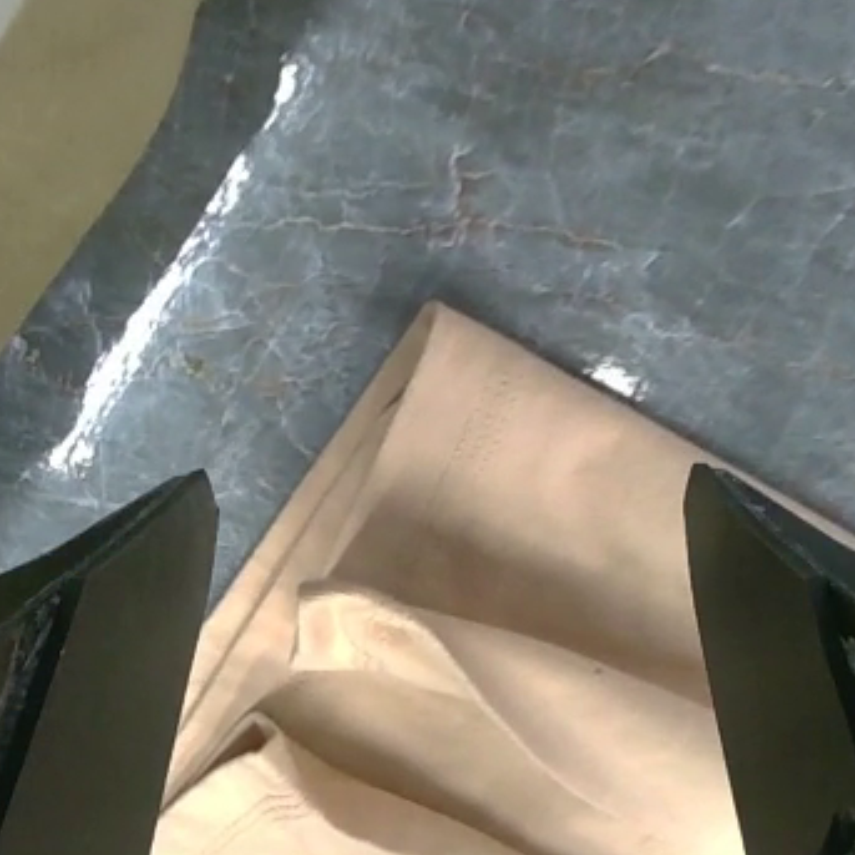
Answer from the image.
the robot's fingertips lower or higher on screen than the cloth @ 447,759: Higher.
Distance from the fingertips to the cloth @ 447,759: 5.2 inches.
